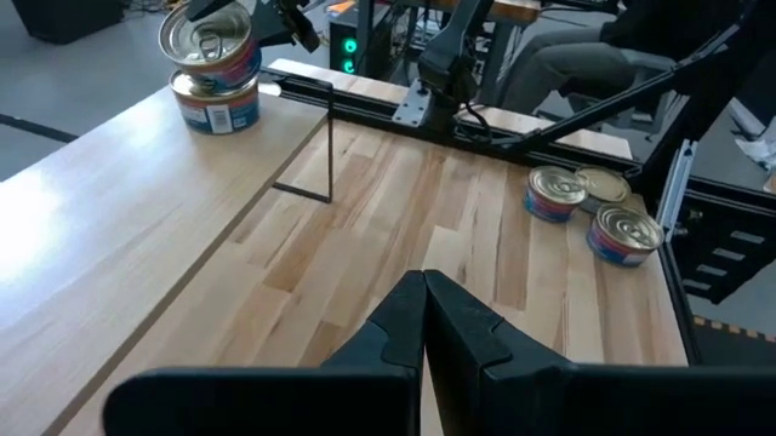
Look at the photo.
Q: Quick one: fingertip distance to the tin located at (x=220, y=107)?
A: 356 mm.
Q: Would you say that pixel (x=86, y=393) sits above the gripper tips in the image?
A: No.
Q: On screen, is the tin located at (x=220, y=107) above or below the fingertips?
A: Above.
